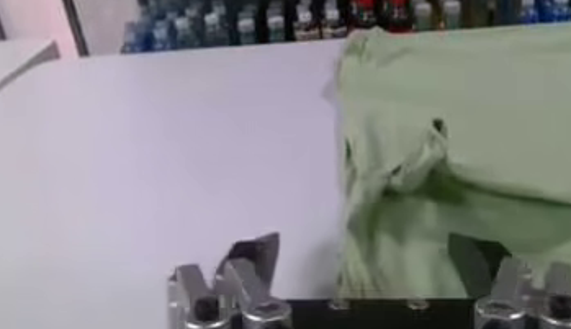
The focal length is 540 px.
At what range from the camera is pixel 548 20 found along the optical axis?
4.100ft

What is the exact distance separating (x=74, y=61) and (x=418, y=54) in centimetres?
31.9

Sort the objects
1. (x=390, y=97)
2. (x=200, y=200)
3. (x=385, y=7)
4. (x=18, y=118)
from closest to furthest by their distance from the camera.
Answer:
1. (x=200, y=200)
2. (x=390, y=97)
3. (x=18, y=118)
4. (x=385, y=7)

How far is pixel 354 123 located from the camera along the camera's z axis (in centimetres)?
34.2

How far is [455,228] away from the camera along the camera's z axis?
0.820 ft

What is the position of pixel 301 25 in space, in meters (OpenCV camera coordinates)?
(0.041, -0.341, 1.306)

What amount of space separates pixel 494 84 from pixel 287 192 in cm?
18.1

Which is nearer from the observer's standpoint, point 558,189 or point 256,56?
point 558,189

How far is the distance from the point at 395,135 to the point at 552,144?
0.09 meters

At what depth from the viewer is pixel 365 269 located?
228 millimetres

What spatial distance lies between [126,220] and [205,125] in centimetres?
10.2

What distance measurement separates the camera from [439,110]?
350 mm

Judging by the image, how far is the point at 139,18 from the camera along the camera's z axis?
1472 mm

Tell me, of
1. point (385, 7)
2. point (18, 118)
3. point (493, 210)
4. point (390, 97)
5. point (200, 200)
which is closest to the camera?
point (493, 210)

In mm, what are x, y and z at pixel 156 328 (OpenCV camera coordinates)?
(-51, 65, 229)

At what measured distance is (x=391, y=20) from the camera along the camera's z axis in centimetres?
128.3

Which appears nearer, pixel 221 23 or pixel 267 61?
pixel 267 61

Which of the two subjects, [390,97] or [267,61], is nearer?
[390,97]

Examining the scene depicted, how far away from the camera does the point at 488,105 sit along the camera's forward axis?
346mm

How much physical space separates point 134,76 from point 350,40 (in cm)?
18.9

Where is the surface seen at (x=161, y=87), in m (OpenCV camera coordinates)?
(-0.099, -0.062, 0.440)

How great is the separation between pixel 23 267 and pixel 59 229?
0.03m

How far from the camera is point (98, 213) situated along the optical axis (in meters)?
0.30
